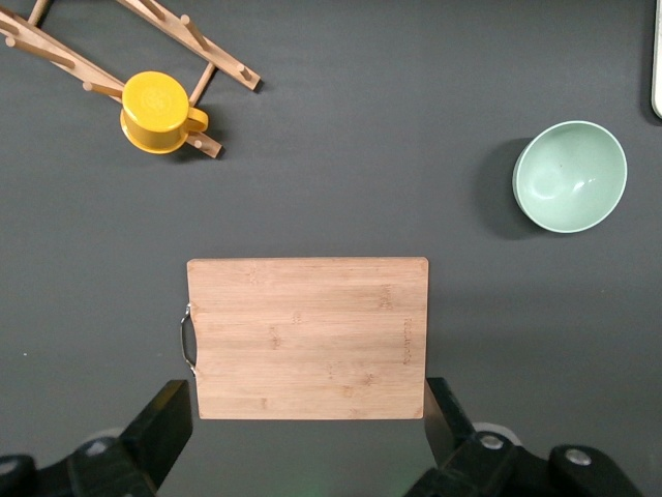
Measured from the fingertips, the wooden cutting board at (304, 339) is 41.1 cm away.
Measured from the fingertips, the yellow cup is 38.4 cm away.
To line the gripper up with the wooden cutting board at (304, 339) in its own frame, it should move 3.2 cm left and 9.5 cm down.
